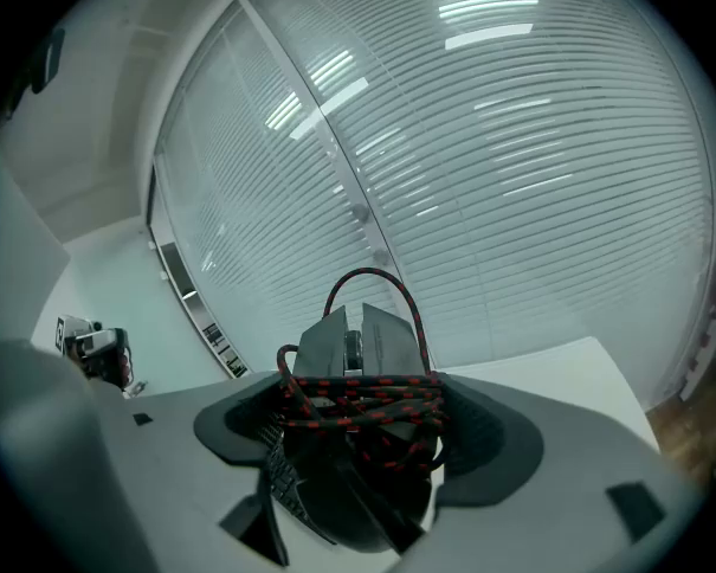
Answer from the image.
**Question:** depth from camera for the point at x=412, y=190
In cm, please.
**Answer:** 35.0 cm

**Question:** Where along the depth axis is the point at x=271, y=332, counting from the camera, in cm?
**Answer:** 72.5 cm

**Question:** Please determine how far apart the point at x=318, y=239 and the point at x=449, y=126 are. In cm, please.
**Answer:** 42.2 cm

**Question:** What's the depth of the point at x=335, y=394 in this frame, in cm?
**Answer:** 8.1 cm

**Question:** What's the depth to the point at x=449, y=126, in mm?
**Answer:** 268 mm

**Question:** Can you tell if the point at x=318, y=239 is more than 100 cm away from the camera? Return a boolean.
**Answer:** false

